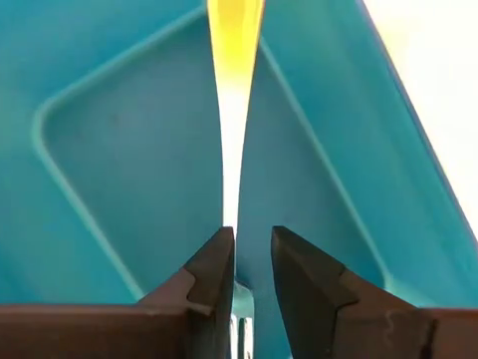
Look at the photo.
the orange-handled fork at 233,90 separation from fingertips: 4.9 cm
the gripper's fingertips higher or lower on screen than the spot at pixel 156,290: higher
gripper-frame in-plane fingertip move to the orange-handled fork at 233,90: left: 0.6 cm, then up: 4.8 cm
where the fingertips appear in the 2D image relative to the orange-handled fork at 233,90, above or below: below
